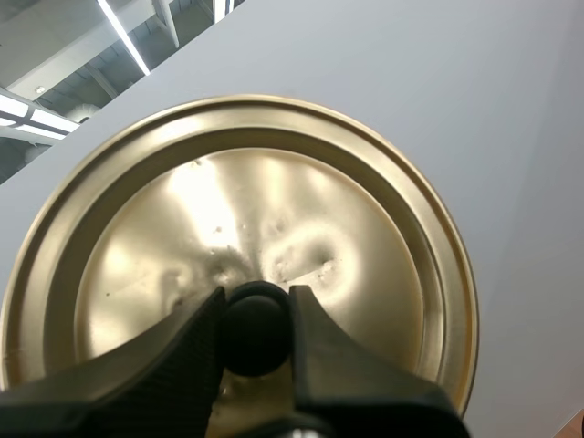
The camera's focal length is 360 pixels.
Along the viewing direction, how far away is the spot at pixel x=363, y=118 in inches? Answer in a sentence. The depth is 17.0 inches.
distance camera the spot at pixel x=445, y=111
Use inches. Tell me briefly. Around 18.0 inches.
Could you figure out which of the spot at pixel x=83, y=153 and the spot at pixel x=518, y=161 is farther away? Answer in a sentence. The spot at pixel x=518, y=161 is deeper.
What's the depth of the spot at pixel x=510, y=379 in this frame in inches? Tell me briefly. Roughly 21.5 inches.
